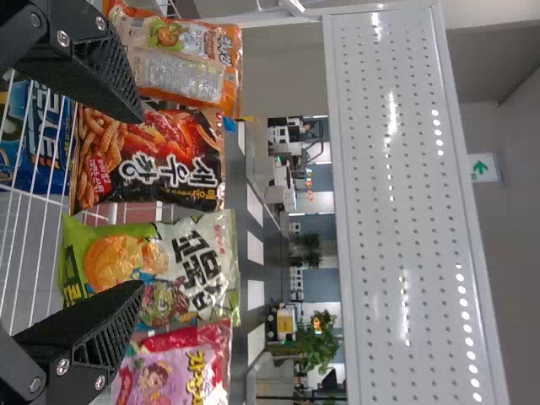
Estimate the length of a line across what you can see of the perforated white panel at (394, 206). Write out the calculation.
True size ≈ 18.8 cm
Edges: (336, 210), (474, 201)
Size in pixels = √((474 − 336)² + (210 − 201)²) = 138 px
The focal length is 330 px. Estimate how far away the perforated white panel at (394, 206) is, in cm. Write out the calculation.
Depth = focal length × true size ÷ size in pixels = 330 × 18.8 ÷ 138 = 45.0 cm
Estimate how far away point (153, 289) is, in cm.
41.2
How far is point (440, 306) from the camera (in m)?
0.426
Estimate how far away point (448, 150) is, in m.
0.472
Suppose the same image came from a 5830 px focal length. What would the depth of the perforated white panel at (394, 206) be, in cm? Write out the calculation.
Depth = focal length × true size ÷ size in pixels = 5830 × 18.8 ÷ 138 = 794.2 cm
